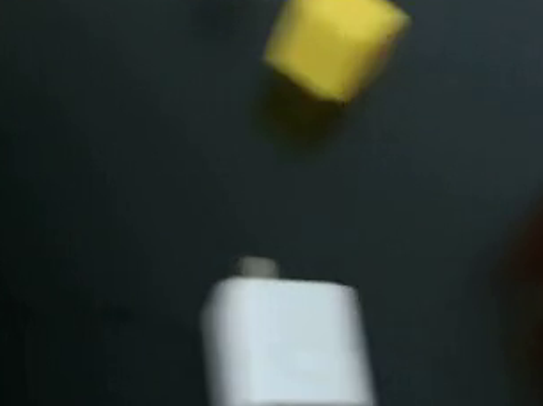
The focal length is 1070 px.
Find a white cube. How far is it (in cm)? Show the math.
Position in the image: (286, 357)
Opposite edges: (208, 366), (364, 352)
Apparent span = √((364 − 208)² + (366 − 352)²) = 157 px
Real span ≈ 5.8 cm
Distance from the camera = focal length × real span ÷ apparent span = 1070 × 5.8 ÷ 157 = 39.5 cm
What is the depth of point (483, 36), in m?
0.581
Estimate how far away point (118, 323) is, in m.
0.392
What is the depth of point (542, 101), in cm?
57.1
